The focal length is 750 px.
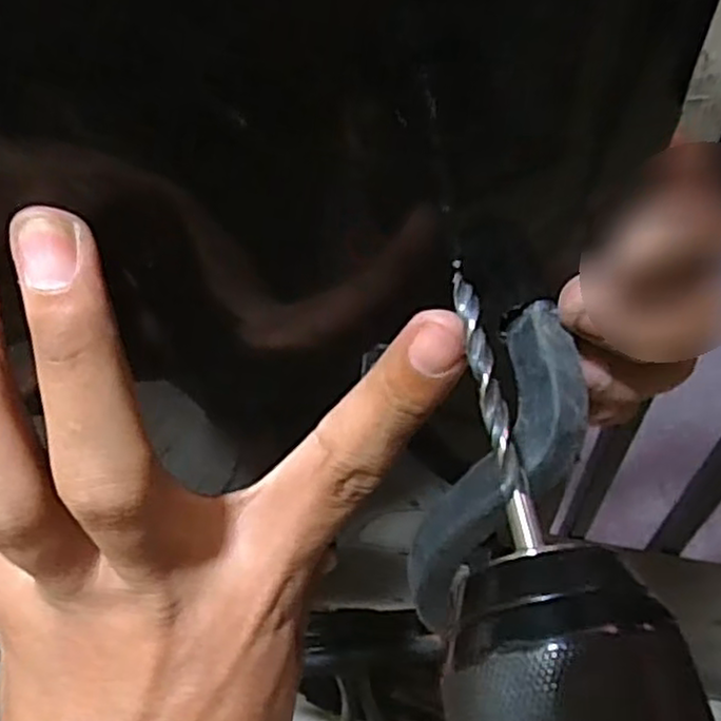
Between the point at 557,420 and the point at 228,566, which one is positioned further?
the point at 228,566

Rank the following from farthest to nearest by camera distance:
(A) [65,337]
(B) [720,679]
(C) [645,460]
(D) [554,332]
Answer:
(C) [645,460] → (B) [720,679] → (D) [554,332] → (A) [65,337]

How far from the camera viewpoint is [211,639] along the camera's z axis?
0.186 metres

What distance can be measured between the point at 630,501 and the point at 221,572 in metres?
1.393

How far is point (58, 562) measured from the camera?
6.66 inches

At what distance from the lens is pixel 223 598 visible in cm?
18.7

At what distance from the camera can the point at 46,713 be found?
7.28 inches

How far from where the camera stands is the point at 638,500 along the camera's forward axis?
1432mm

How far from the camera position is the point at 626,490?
1454mm

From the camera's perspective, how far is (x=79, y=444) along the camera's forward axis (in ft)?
0.482

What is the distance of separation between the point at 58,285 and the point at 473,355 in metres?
0.082

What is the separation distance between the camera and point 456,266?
16.2 centimetres

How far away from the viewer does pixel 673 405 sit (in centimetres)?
139.5

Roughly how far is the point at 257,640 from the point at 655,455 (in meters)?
1.357

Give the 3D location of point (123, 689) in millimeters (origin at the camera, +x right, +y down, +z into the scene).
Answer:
(-58, 80, 182)

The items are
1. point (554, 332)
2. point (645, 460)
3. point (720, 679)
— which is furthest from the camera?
point (645, 460)

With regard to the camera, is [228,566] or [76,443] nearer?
[76,443]

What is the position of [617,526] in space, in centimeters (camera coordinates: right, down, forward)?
(50.4, 32.6, 146.7)

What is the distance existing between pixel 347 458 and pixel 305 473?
1.4 centimetres

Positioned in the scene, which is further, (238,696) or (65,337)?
(238,696)

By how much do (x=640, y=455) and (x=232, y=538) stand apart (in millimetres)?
1385

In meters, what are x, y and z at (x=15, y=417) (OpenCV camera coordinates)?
(-0.071, 0.012, 0.154)
